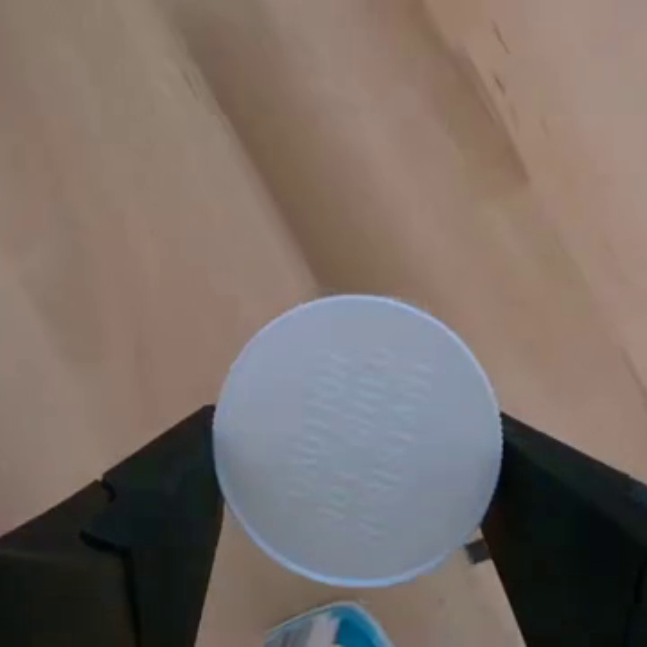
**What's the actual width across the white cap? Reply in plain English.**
Approximately 44 mm.

